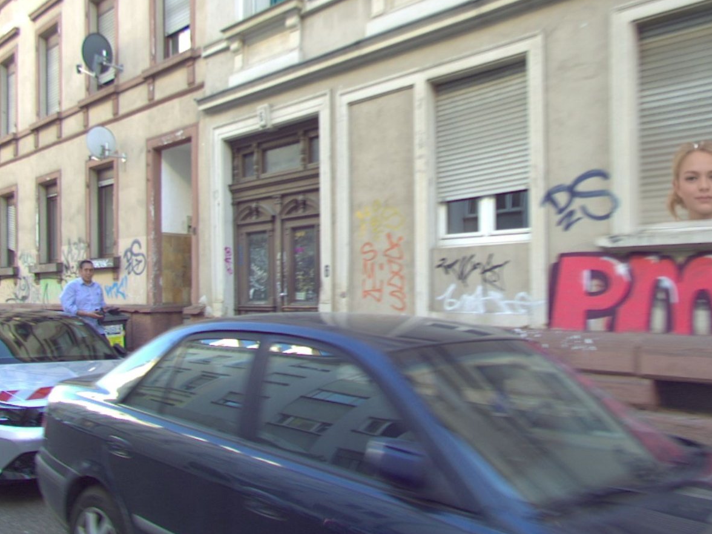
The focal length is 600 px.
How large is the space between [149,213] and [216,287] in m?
2.37

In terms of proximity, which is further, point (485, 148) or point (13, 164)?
point (13, 164)

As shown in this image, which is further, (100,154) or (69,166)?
(69,166)

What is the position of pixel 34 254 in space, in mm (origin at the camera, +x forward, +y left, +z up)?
(13909, 7382, 271)

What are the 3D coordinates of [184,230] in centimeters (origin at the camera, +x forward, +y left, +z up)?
(1102, 311, 63)

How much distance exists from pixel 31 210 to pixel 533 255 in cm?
1251

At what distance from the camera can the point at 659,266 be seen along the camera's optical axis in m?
5.13

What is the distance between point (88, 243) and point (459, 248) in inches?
339

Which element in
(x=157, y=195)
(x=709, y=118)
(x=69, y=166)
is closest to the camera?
(x=709, y=118)

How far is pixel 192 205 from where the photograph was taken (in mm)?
9689

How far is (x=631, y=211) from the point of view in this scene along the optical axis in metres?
5.25

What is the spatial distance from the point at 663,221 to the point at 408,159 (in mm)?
2768

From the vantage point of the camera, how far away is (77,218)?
40.9 feet

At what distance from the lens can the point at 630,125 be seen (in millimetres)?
5296

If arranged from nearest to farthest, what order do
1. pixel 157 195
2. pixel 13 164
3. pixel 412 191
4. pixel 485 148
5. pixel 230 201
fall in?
pixel 485 148
pixel 412 191
pixel 230 201
pixel 157 195
pixel 13 164

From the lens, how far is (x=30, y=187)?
14213 mm

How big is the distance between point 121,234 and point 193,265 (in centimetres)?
243

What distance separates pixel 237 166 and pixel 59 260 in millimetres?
6058

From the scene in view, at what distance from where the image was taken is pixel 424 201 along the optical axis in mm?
6727

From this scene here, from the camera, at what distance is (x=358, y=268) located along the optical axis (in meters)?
7.41

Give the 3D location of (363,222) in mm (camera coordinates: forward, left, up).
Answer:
(7349, -96, 525)

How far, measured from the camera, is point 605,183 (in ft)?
17.9
